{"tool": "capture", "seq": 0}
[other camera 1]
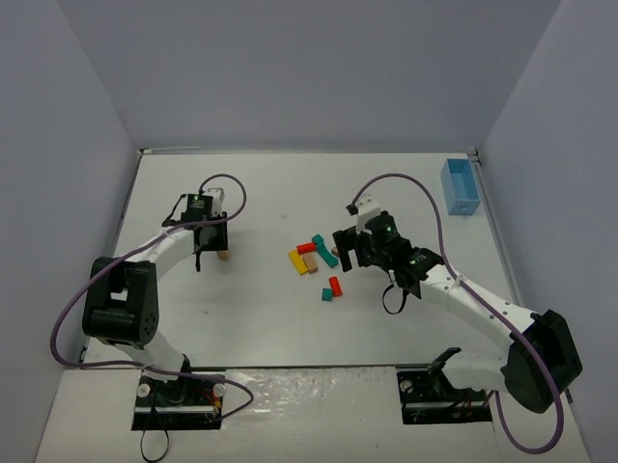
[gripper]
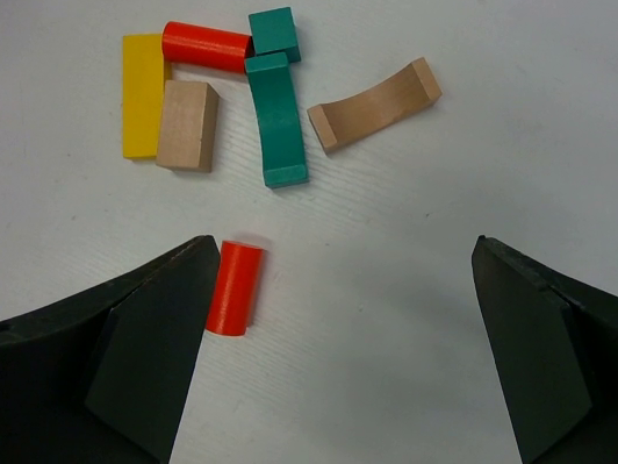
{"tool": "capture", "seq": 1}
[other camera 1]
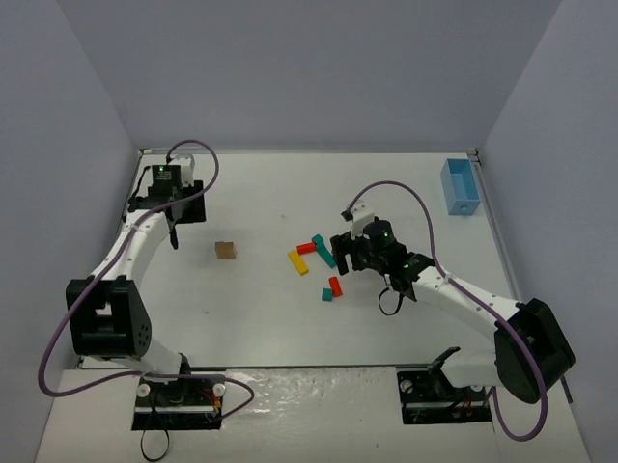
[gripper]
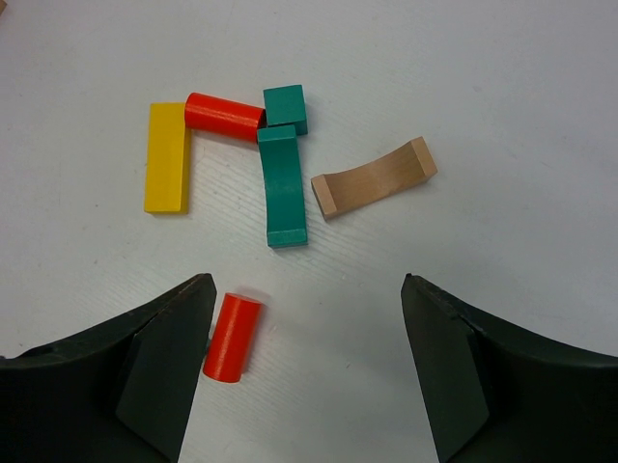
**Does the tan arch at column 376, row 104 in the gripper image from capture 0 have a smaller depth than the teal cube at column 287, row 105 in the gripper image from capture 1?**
no

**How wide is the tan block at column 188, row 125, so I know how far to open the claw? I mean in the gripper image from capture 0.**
approx. 31 mm

